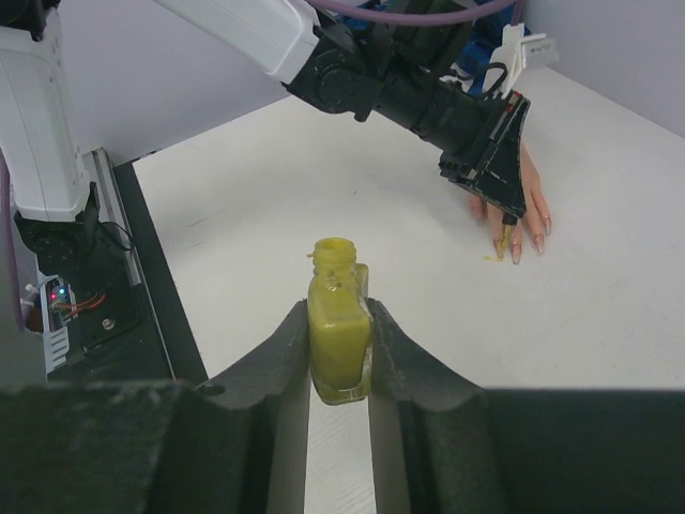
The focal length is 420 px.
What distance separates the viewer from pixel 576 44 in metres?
0.646

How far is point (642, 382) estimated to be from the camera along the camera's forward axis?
0.393 metres

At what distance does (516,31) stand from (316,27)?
0.204 m

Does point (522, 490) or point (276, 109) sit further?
point (276, 109)

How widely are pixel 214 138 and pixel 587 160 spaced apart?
0.582 metres

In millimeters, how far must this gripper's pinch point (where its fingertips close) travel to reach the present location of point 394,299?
339

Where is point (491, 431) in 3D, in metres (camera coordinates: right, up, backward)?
(0.012, -0.014, -0.034)

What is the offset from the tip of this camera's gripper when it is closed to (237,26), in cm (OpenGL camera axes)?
(-8.0, 19.7, -16.6)

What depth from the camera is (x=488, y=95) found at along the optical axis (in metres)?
0.409

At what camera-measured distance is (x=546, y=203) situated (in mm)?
514

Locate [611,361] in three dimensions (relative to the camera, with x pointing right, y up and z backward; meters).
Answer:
(0.264, -0.098, -0.408)

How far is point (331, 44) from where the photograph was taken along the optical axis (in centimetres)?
33.8

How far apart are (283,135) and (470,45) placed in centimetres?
34.5

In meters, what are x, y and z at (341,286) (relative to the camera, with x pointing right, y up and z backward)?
(0.000, -0.007, -0.117)

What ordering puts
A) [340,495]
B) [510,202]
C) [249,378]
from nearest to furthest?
[249,378]
[340,495]
[510,202]

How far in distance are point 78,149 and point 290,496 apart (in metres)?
0.443

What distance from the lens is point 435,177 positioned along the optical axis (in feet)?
1.945

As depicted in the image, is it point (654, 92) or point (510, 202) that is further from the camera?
point (654, 92)

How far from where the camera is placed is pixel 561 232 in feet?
1.667

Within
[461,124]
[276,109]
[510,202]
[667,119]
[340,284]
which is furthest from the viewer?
[276,109]

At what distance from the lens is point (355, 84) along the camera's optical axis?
1.188 feet

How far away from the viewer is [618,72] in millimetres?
608

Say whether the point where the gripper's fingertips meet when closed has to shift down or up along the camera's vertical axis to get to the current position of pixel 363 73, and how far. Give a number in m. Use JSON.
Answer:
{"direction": "up", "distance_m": 0.181}

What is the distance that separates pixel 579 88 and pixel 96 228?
2.416 feet

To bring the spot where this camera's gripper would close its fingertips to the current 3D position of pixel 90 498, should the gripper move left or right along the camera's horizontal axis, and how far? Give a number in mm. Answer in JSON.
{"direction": "left", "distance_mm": 17}

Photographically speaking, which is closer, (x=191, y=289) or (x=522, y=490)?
(x=522, y=490)

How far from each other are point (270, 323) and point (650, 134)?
0.584 metres
